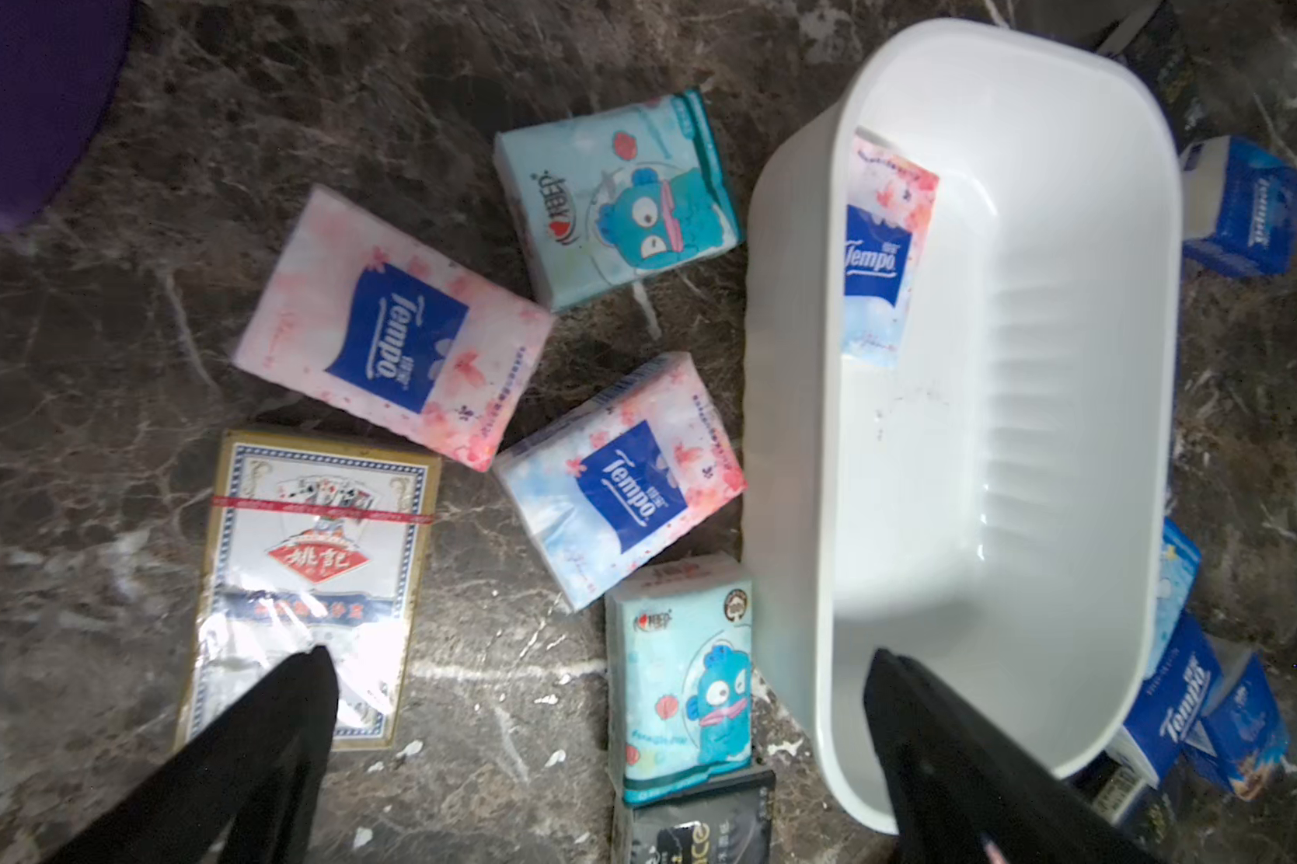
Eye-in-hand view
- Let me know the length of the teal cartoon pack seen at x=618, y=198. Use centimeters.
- 7.2cm
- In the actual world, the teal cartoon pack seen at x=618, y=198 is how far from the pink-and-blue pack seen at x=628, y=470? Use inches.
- 3.2in
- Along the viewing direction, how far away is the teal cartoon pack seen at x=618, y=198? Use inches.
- 6.5in
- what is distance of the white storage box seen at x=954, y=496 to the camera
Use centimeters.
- 25.5cm
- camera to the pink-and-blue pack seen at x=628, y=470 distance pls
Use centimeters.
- 17.2cm
